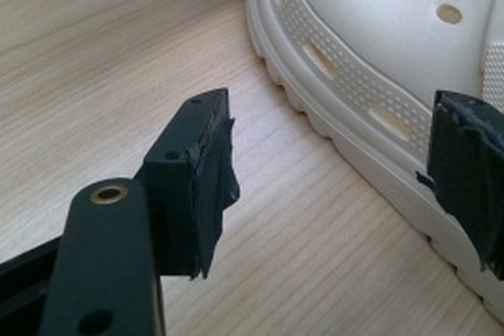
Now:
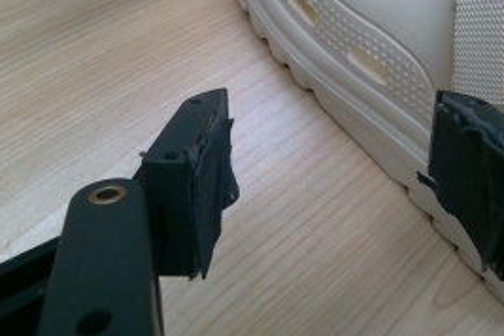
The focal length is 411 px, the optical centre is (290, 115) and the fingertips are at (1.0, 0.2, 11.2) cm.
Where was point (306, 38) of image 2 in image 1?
[324, 89]
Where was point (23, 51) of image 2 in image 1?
[41, 107]
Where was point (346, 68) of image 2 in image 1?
[366, 122]
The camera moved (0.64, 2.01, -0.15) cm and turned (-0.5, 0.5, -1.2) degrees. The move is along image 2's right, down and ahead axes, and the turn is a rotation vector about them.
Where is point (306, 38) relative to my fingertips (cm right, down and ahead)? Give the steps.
Match in image 1: (324, 89)
Lens distortion: small
Without the rotation = (324, 89) rotated by (0.5, -0.5, 1.2) degrees = (321, 86)
Disparity in y = 86 - 38 = 48 px
Pixels from centre = 86 - 115 = -29 px
Depth = (focal length × move down - pixels from centre × move ahead) / disparity = (411 × 2.01 - (-29) × (-0.15)) / 48 = (826.11 - 4.35) / 48 = 821.76 / 48 = 17.1 cm
Right of the camera = (x - centre x) × depth / focal length = (306 - 290) × 17.1 / 411 = 0.7 cm
Down from the camera = (y - centre y) × depth / focal length = (38 - 115) × 17.1 / 411 = -3.2 cm
Offset = (right, down, depth) - fingertips = (0.7, -3.2, 17.1) - (1.0, 0.2, 11.2) = (-0.3, -3.4, 5.9) cm
Between the fingers? no
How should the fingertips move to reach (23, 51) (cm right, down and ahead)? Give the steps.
Match in image 1: (41, 107)
Lens distortion: small
Without the rotation = (41, 107) rotated by (0.5, -0.5, 1.2) degrees = (36, 98)
Disparity in y = 98 - 51 = 47 px
Pixels from centre = 98 - 115 = -17 px
Depth = (focal length × move down - pixels from centre × move ahead) / disparity = (411 × 2.01 - (-17) × (-0.15)) / 47 = (826.11 - 2.55) / 47 = 823.56 / 47 = 17.5 cm
Right of the camera = (x - centre x) × depth / focal length = (23 - 290) × 17.5 / 411 = -11.4 cm
Down from the camera = (y - centre y) × depth / focal length = (51 - 115) × 17.5 / 411 = -2.7 cm
Offset = (right, down, depth) - fingertips = (-11.4, -2.7, 17.5) - (1.0, 0.2, 11.2) = (-12.4, -2.9, 6.3) cm
Between the fingers? no
